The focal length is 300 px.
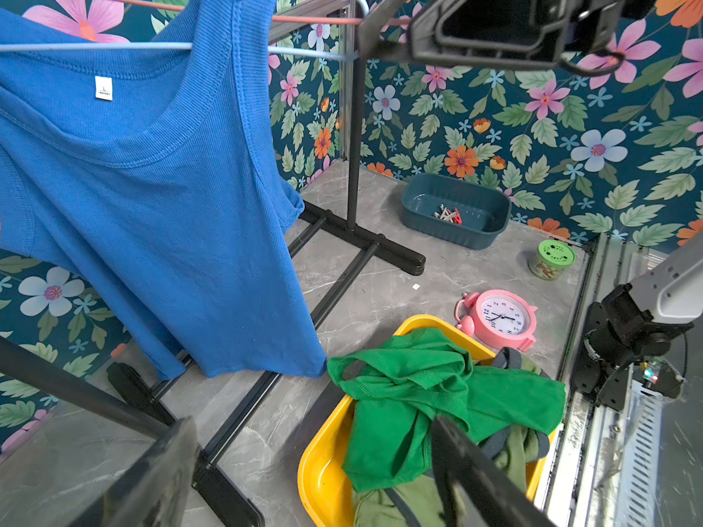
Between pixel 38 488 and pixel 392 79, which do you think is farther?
pixel 392 79

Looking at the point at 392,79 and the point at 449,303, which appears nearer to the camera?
the point at 449,303

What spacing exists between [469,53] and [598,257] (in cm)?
77.7

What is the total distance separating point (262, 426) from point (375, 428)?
0.20m

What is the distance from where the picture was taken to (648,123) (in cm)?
64.9

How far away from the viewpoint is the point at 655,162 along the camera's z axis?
67.8 centimetres

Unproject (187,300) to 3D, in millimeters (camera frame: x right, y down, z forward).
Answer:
(-213, 45, 360)

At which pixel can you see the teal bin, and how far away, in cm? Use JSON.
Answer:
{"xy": [458, 238], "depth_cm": 76.0}

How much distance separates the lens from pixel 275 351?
457 millimetres

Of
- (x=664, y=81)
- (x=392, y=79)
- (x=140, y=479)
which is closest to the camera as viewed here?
(x=140, y=479)

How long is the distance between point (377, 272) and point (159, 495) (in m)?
0.66

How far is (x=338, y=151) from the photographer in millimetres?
1010

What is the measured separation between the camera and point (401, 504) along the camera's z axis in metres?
0.40

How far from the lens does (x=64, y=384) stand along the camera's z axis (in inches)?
10.15

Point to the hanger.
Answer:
[69, 47]

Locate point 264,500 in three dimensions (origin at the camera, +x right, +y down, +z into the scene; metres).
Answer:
(-0.133, 0.336, 0.429)

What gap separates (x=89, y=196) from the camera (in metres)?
0.25

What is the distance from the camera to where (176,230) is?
0.940ft

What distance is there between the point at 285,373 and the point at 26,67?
46.1cm
